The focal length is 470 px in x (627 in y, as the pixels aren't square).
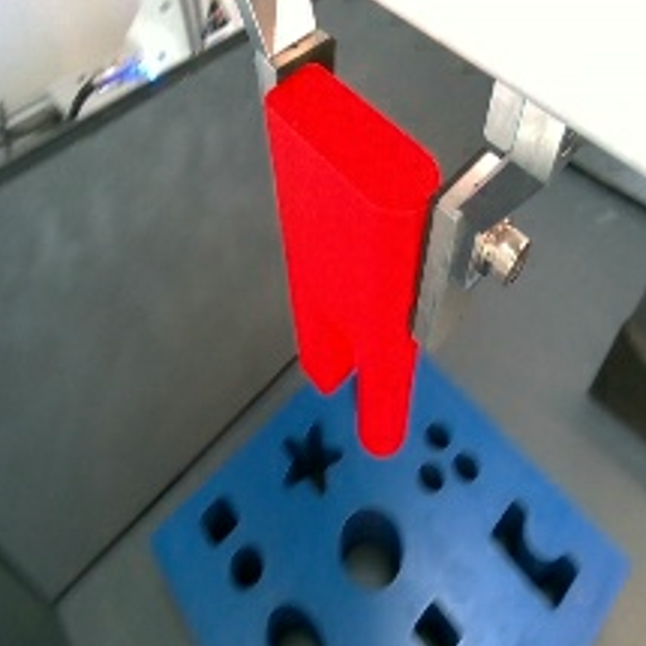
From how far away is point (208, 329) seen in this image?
40.5 cm

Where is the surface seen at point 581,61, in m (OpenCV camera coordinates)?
(0.037, -0.028, 0.067)

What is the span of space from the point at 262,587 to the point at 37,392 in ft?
0.643

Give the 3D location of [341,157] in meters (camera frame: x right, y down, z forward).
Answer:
(0.005, -0.031, 0.119)

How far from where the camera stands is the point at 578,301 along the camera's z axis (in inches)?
18.66

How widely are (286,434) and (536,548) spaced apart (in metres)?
0.183

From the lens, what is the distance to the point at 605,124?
68 mm

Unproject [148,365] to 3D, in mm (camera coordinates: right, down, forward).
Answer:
(-140, 26, 380)

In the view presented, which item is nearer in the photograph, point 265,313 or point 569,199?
point 265,313

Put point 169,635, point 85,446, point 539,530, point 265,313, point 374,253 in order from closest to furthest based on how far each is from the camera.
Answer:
point 374,253 → point 539,530 → point 169,635 → point 85,446 → point 265,313

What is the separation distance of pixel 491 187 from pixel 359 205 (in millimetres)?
31

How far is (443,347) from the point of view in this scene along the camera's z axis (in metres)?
0.453

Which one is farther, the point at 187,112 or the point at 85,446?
the point at 187,112

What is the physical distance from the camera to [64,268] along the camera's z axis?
0.353m

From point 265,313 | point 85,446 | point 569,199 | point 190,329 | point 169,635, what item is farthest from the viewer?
point 569,199

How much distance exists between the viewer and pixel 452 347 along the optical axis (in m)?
0.452

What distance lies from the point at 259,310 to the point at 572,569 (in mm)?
288

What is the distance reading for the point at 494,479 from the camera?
0.329 meters

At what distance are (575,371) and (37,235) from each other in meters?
0.459

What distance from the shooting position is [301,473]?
1.245 feet

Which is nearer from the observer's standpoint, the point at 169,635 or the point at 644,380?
the point at 169,635

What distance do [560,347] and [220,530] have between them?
1.099 ft

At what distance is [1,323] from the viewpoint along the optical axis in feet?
1.094
